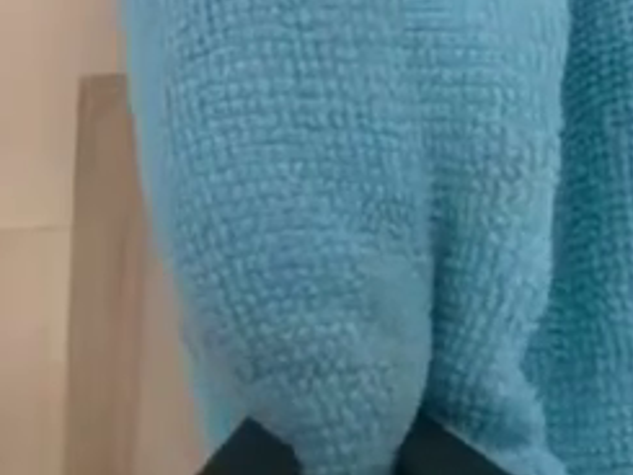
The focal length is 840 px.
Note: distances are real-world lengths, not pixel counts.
The spot at pixel column 288, row 65 and the spot at pixel column 192, row 220 are 2.1 centimeters apart.
The spot at pixel column 288, row 65 lies at roughly 9.7 centimeters from the camera.
Between the spot at pixel column 492, row 251 and the spot at pixel column 419, row 174, the distance is 1.2 centimeters.
Seen from the camera, the spot at pixel column 288, row 251 lies at a depth of 9.1 centimeters.
In this image, the depth of the spot at pixel column 492, row 251 is roughly 10.0 centimeters.
In camera coordinates, the spot at pixel column 192, row 220 has a depth of 9.3 centimeters.
Measured from the camera, the spot at pixel column 437, row 210 is 10.0 centimeters away.
In this image, the depth of the spot at pixel column 419, row 174 is roughly 9.9 centimeters.
